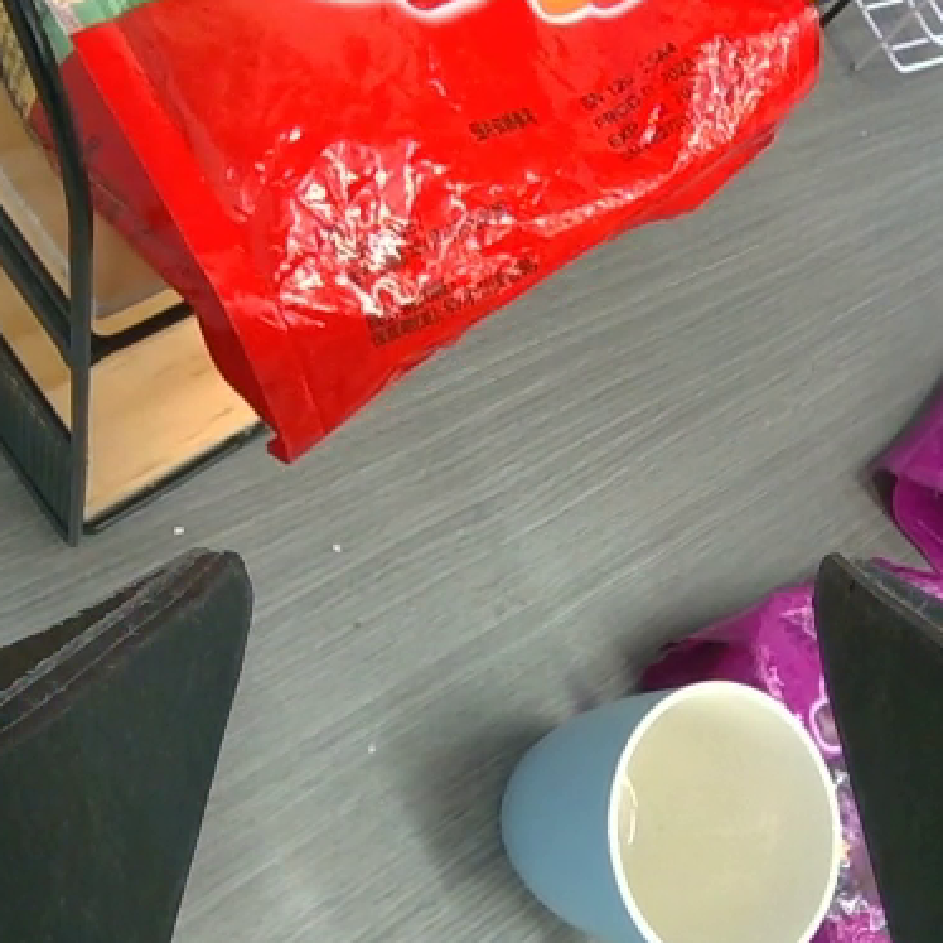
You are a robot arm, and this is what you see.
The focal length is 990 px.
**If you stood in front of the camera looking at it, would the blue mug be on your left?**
Yes

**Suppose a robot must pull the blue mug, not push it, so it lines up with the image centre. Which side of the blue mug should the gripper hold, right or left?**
Left

